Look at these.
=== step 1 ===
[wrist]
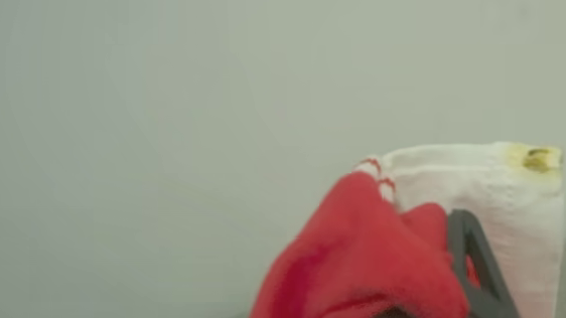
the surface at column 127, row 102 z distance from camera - 41.4 cm
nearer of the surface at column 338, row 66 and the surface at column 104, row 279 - the surface at column 338, row 66
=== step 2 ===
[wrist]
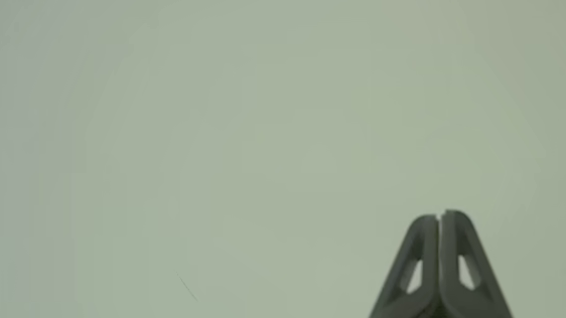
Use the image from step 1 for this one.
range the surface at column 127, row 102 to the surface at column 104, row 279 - 18.0 cm
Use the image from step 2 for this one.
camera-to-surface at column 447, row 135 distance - 51.4 cm
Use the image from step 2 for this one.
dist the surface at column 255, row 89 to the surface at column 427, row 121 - 17.7 cm
